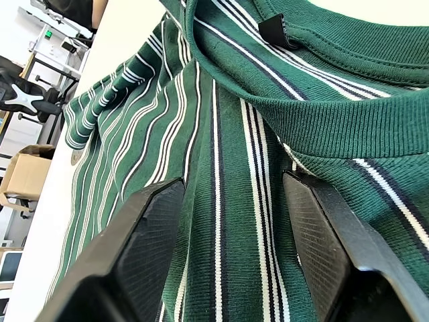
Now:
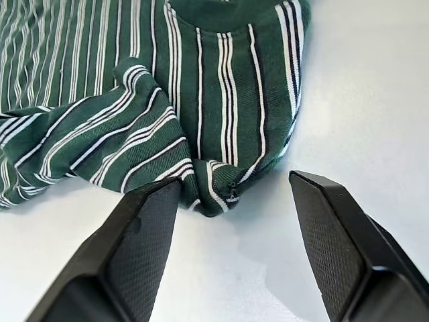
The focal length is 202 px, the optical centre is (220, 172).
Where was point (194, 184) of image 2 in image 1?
moved
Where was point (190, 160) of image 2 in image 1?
moved
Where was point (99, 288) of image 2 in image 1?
on the gripper
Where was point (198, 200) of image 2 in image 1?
moved
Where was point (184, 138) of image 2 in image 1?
moved
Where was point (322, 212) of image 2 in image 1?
on the gripper
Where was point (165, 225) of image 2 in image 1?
on the gripper
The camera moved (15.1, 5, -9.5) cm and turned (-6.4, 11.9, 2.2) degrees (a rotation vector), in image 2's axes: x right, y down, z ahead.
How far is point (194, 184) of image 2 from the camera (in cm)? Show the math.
Same point in image 1: it moved, so can't triangulate
Depth: about 10.7 cm
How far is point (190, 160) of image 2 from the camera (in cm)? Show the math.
Same point in image 1: it moved, so can't triangulate
Depth: about 11.5 cm
